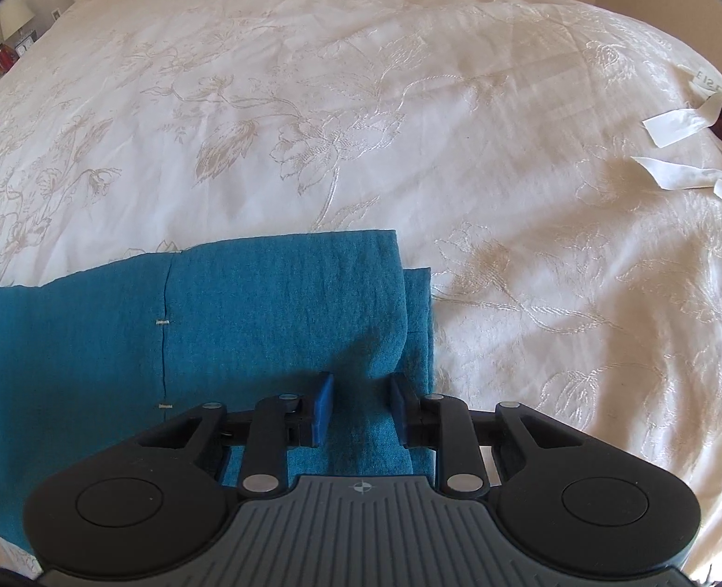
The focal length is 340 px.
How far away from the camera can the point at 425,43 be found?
26.1cm

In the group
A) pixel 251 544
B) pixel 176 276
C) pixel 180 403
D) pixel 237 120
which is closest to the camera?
pixel 251 544

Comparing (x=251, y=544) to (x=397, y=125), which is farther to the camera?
(x=397, y=125)

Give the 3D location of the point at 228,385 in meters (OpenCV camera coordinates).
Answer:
(-0.056, 0.039, 0.136)

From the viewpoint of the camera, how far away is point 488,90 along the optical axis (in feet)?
0.735

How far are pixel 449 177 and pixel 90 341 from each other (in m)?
0.249

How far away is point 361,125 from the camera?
23.4 cm

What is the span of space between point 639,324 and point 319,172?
22.2 cm

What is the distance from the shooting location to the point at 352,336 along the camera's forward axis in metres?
0.137

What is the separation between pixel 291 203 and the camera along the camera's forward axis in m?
0.217

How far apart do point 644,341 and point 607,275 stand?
0.046 metres

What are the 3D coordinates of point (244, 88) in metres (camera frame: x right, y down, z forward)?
(-0.109, -0.193, 0.270)

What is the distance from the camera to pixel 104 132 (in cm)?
26.3

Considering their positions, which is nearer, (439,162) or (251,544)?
(251,544)

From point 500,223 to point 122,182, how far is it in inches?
11.63

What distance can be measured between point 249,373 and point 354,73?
0.262 meters

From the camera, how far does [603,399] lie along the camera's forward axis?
14.1 centimetres

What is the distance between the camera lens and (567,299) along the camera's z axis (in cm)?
16.9

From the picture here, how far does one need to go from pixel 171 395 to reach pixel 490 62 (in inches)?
13.03

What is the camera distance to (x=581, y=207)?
18.6 cm

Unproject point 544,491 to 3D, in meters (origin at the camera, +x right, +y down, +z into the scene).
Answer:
(0.034, 0.036, 0.049)

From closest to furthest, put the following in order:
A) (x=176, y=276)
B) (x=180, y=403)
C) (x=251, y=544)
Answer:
(x=251, y=544) < (x=180, y=403) < (x=176, y=276)

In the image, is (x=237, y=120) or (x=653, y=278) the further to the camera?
(x=237, y=120)
